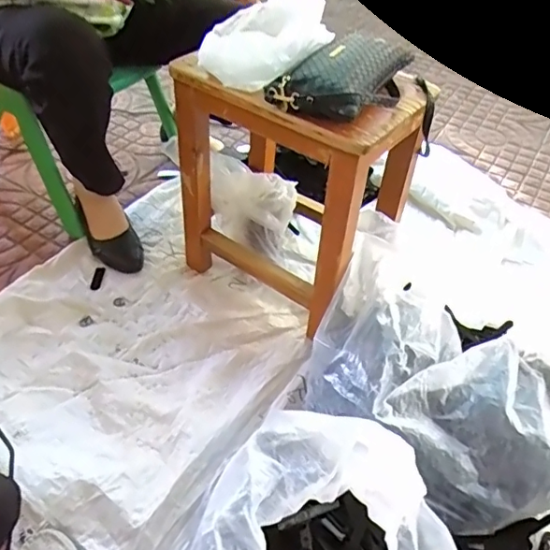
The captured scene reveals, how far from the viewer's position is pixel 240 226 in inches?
35.20

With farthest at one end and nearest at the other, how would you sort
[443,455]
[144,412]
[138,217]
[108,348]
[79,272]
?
[138,217]
[79,272]
[108,348]
[144,412]
[443,455]

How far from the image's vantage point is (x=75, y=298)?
91.2cm

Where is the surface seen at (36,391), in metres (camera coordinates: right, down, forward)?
(-0.351, 0.172, 0.776)

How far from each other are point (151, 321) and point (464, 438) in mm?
517

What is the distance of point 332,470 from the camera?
53.1 cm

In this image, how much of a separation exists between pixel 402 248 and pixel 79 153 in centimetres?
57.4

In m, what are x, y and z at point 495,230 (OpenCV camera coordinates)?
(0.443, -0.089, 1.060)

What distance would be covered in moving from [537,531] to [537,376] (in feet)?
0.644

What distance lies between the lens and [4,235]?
1.038 metres

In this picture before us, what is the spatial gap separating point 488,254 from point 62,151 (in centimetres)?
80.1

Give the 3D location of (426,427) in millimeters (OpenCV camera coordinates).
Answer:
(184, 187, 643)

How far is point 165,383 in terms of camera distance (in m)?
0.807

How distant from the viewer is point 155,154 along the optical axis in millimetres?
1256

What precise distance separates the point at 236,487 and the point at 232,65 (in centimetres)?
48.5

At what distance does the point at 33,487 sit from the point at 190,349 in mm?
292

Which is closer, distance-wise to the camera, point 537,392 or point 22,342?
point 537,392

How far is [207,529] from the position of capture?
0.497 meters

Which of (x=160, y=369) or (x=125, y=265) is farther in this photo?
(x=125, y=265)

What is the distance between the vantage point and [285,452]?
54.2 cm

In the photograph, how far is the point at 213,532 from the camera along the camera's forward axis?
1.609 ft

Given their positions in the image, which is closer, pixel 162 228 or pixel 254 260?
pixel 254 260

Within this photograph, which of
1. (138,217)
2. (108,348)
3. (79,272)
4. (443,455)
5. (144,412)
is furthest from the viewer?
(138,217)
